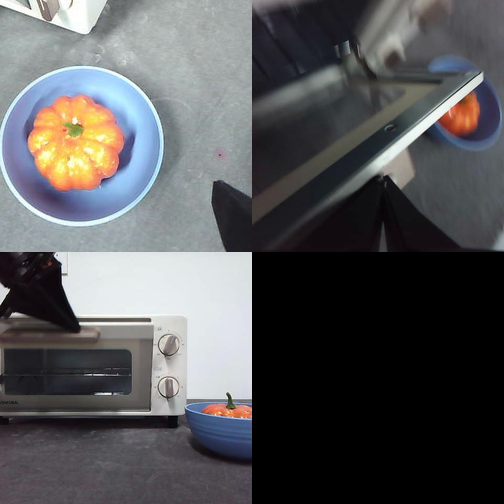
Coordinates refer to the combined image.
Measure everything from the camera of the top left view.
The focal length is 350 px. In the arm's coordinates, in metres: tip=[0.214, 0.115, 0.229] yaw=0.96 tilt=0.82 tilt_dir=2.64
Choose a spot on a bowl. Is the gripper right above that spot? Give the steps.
Bowl: pixel (143, 158)
Going straight down, the gripper lands at: (114, 245)
Gap right in the picture ~ 0.027 m
Gap up in the picture ~ 0.069 m
Picture right, in the arm's axes = (cos(yaw), sin(yaw)) = (cos(0.96), sin(0.96)) = (0.574, 0.819)
Picture up, in the arm's axes = (-sin(yaw), cos(yaw)) = (-0.819, 0.574)
Move = gap right * picture right + gap up * picture up = 0.027 * (0.574, 0.819) + 0.069 * (-0.819, 0.574) = (-0.041, 0.062) m
Target = tip + move = (0.214, 0.115) + (-0.041, 0.062) = (0.173, 0.177) m
Length of the move = sqrt((-0.041)**2 + 0.062**2) = 0.074 m
Lined up (within 0.02 m)? 0.074 >= 0.02, so no
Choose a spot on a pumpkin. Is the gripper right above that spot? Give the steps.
Pumpkin: pixel (74, 142)
Going straight down, the gripper lands at: (114, 245)
Gap right in the picture ~ -0.028 m
Gap up in the picture ~ 0.072 m
Picture right, in the arm's axes = (cos(yaw), sin(yaw)) = (cos(0.96), sin(0.96)) = (0.574, 0.819)
Picture up, in the arm's axes = (-sin(yaw), cos(yaw)) = (-0.819, 0.574)
Move = gap right * picture right + gap up * picture up = -0.028 * (0.574, 0.819) + 0.072 * (-0.819, 0.574) = (-0.075, 0.018) m
Target = tip + move = (0.214, 0.115) + (-0.075, 0.018) = (0.139, 0.133) m
Length of the move = sqrt((-0.075)**2 + 0.018**2) = 0.077 m
Lined up (within 0.02 m)? 0.077 >= 0.02, so no
